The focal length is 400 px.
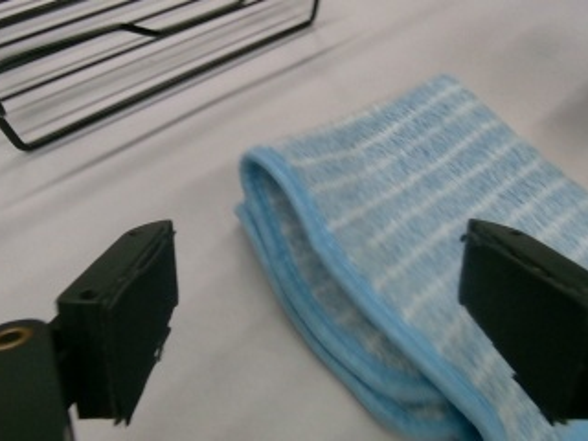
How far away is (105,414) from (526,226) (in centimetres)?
20.7

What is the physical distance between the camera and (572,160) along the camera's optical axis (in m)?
0.235

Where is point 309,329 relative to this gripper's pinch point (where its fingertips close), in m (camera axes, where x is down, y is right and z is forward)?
(0.037, 0.002, 0.048)

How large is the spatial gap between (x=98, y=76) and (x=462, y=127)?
21.6cm

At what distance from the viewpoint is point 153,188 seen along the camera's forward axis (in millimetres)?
194

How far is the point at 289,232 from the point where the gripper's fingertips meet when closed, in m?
0.059

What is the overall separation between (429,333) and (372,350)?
0.092 feet

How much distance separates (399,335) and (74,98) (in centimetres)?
21.0

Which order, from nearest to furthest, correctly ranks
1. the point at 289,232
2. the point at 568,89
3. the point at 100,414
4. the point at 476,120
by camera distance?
1. the point at 100,414
2. the point at 289,232
3. the point at 476,120
4. the point at 568,89

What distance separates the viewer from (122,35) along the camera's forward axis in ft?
0.823

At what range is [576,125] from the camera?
0.251m

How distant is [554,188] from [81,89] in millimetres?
269

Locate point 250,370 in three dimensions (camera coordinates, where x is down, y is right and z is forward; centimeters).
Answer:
(5.9, -1.7, 15.5)

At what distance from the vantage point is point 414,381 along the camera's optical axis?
0.496 ft

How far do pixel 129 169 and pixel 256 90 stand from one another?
8.8 centimetres

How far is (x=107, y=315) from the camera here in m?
0.062

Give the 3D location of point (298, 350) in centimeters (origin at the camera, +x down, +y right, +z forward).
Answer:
(5.2, 0.2, 16.2)

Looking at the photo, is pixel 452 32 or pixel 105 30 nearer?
pixel 105 30

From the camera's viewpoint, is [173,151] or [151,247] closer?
[151,247]

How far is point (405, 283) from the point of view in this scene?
17.9cm

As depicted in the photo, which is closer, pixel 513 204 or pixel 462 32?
pixel 513 204

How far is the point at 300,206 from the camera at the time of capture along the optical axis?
0.158m

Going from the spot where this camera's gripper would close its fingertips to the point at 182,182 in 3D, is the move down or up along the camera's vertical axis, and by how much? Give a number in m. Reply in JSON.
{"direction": "up", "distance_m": 0.026}

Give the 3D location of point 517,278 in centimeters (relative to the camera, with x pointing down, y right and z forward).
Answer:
(1.2, 4.5, 8.2)

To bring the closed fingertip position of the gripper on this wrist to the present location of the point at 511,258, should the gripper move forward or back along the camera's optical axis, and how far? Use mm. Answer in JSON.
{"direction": "back", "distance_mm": 30}

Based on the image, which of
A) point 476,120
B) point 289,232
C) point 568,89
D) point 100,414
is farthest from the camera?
point 568,89

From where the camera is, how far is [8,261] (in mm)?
166
